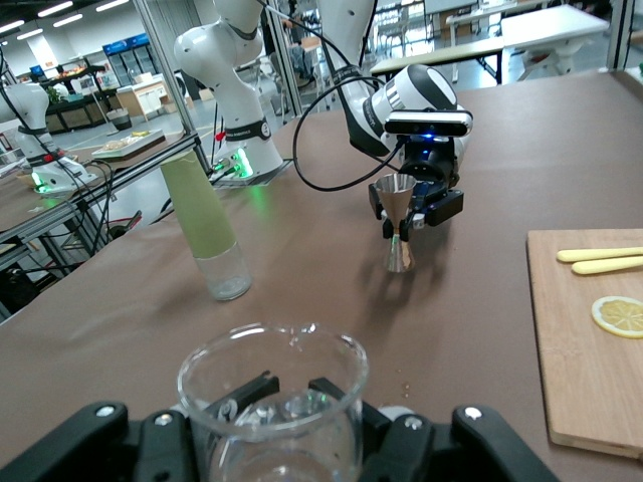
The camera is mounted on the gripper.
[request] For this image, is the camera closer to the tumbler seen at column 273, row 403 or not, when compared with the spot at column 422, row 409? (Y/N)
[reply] Y
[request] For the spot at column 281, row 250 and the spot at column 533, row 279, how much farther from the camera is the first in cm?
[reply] 24.1 centimetres
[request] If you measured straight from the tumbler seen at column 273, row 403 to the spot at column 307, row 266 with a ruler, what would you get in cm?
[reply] 52.2 centimetres
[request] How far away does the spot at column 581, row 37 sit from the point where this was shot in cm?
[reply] 208.5 centimetres
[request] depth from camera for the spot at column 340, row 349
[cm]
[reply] 14.8 centimetres
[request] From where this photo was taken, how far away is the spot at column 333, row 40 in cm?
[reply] 65.1 centimetres
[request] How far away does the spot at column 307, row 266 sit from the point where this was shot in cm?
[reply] 65.5 centimetres
